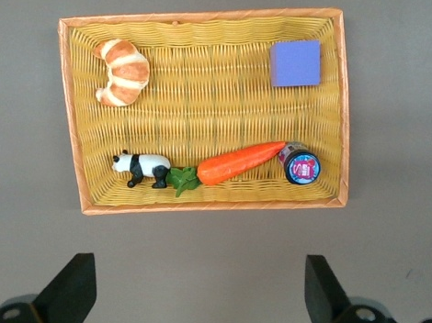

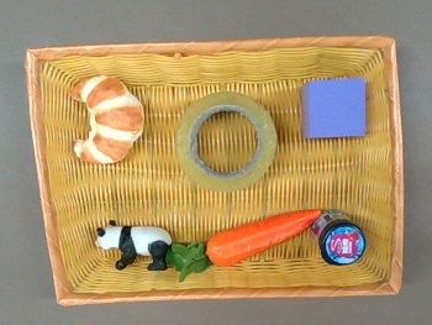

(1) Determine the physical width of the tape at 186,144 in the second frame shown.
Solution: Probably around 4.5 in.
